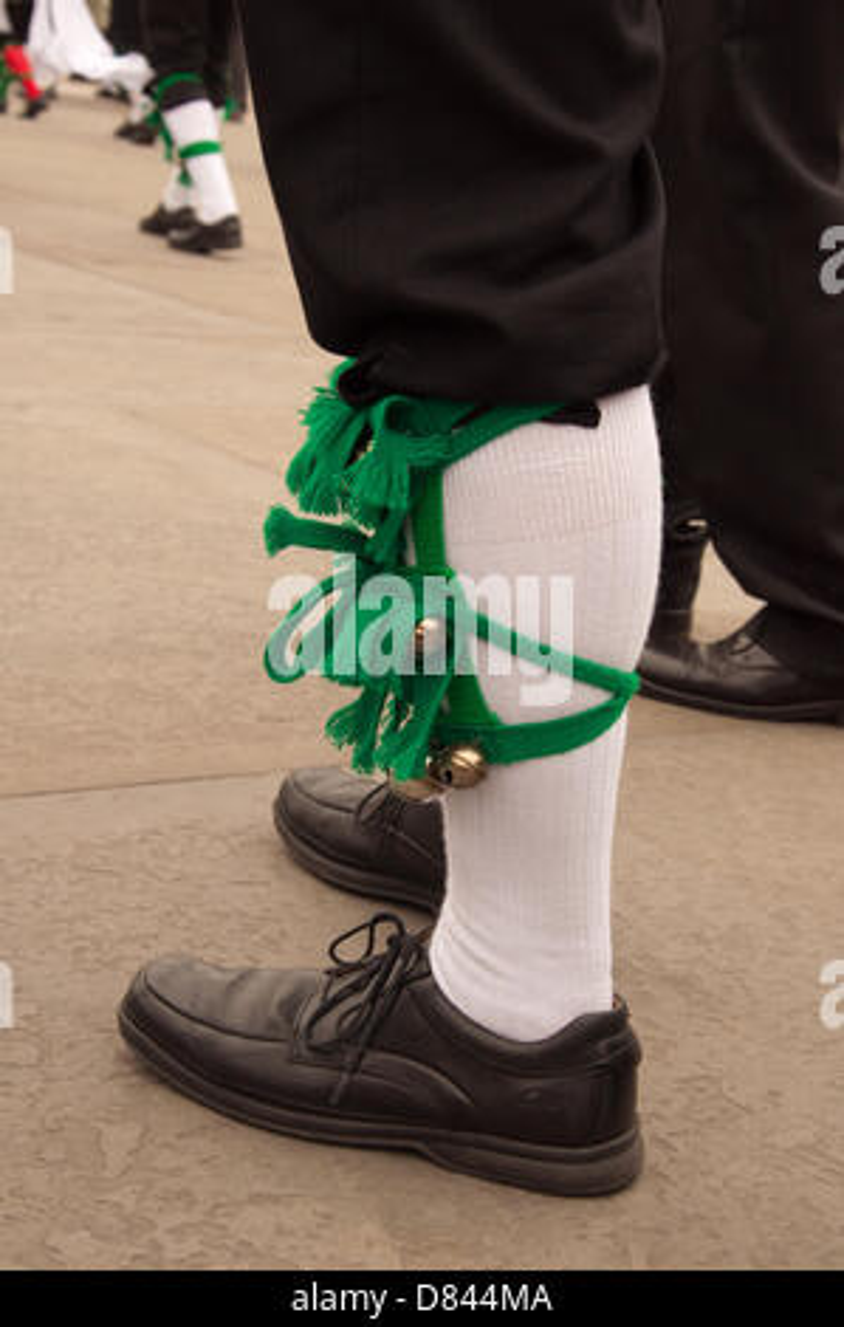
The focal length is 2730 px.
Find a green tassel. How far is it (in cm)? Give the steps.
Location: (326, 453)
Edge pixels: (314, 512), (337, 396)
Size in the image = √((337 − 314)² + (512 − 396)²) = 118 px
Physical size ≈ 6.4 cm
Distance = focal length × physical size / size in the image = 2730 × 6.4 / 118 = 148.1 cm
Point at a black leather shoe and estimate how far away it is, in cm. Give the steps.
Location: (396, 1068)
Edge pixels: (125, 1000), (633, 1125)
Size in the image = √((633 − 125)² + (1125 − 1000)²) = 523 px
Physical size ≈ 29.4 cm
Distance = focal length × physical size / size in the image = 2730 × 29.4 / 523 = 153.5 cm
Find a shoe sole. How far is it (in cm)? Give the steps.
Location: (424, 1142)
Edge pixels: (125, 1040), (633, 1181)
Size in the image = √((633 − 125)² + (1181 − 1040)²) = 527 px
Physical size ≈ 29.1 cm
Distance = focal length × physical size / size in the image = 2730 × 29.1 / 527 = 150.7 cm
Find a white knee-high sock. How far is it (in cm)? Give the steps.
Location: (557, 800)
Edge pixels: (517, 1037), (608, 399)
Size in the image = √((608 − 517)² + (1037 − 399)²) = 644 px
Physical size ≈ 34.7 cm
Distance = focal length × physical size / size in the image = 2730 × 34.7 / 644 = 147.1 cm
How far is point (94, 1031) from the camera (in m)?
1.614
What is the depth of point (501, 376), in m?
1.384
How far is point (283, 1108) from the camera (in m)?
1.544
